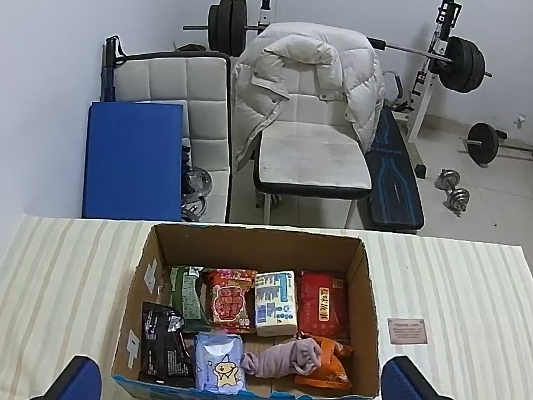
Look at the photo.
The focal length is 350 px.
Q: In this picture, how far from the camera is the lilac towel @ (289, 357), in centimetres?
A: I'd estimate 47 centimetres.
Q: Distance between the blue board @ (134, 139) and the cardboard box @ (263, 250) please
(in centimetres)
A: roughly 67 centimetres
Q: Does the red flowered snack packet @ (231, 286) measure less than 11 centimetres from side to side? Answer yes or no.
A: yes
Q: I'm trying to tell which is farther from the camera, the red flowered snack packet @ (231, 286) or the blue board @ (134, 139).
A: Looks like the blue board.
